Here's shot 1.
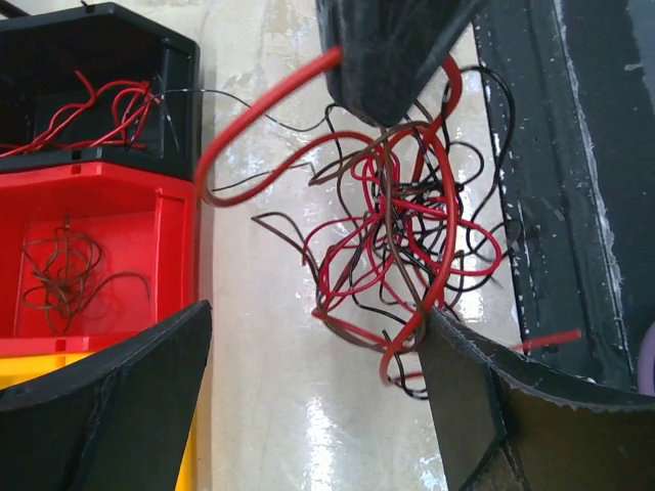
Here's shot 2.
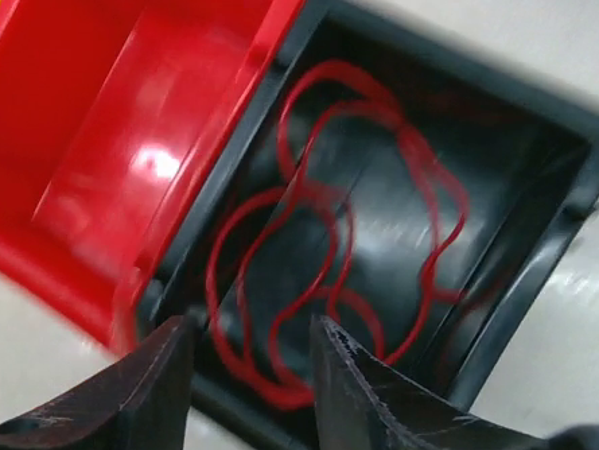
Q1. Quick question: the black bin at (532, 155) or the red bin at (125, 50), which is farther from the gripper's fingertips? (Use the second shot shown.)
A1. red bin

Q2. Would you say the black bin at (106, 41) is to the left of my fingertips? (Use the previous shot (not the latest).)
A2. yes

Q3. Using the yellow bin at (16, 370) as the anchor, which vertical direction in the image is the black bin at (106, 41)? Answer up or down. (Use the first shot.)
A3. up

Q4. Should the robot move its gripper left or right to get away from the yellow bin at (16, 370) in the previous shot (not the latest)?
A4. right

